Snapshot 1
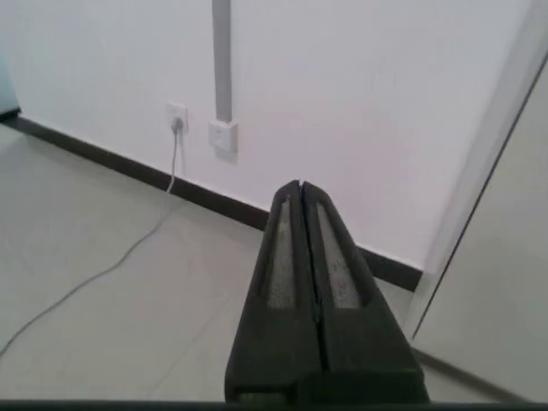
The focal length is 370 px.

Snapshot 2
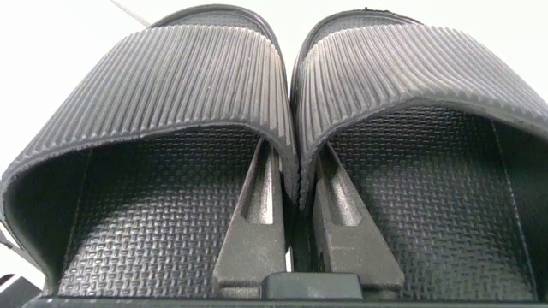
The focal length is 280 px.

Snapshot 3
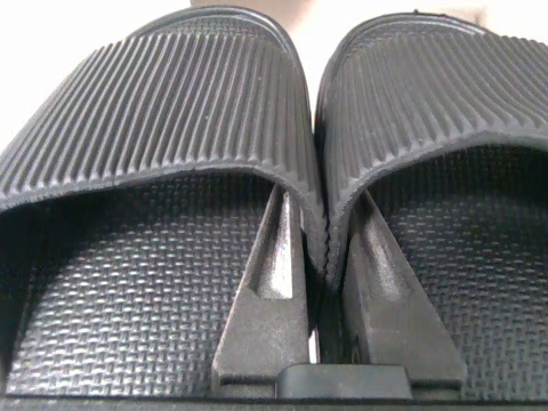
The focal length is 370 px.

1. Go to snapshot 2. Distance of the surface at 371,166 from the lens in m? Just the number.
0.111
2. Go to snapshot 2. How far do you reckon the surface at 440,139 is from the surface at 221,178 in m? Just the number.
0.094
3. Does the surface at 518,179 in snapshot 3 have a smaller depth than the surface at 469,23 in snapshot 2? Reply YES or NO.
YES
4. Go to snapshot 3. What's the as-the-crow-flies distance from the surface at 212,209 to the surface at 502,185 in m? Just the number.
0.106
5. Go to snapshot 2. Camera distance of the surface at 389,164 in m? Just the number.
0.111
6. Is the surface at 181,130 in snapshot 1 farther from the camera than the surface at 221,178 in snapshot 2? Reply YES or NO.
YES
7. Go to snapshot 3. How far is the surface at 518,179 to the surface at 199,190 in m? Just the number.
0.115
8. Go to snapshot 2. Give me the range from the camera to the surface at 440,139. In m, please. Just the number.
0.119
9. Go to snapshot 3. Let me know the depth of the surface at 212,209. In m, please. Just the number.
0.133
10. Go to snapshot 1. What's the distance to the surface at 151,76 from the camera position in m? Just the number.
1.014
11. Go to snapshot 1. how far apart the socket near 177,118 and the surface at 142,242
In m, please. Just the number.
0.362
